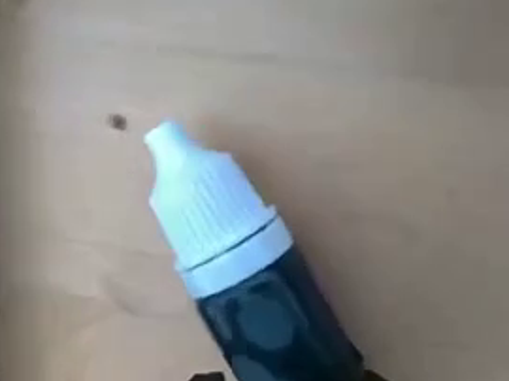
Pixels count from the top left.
Query: Give the depth of the bottle relative to the camera. Reply in plain English.
Result: Looks like 90 mm.
Query: Please work out how wide the white cap located at (210, 208) is. Reply in plain English.
Result: Somewhere near 14 mm.
Query: How far off is the white cap located at (210, 208) from the bottle located at (289, 353)? Reply in plain English.
Result: About 24 mm apart.
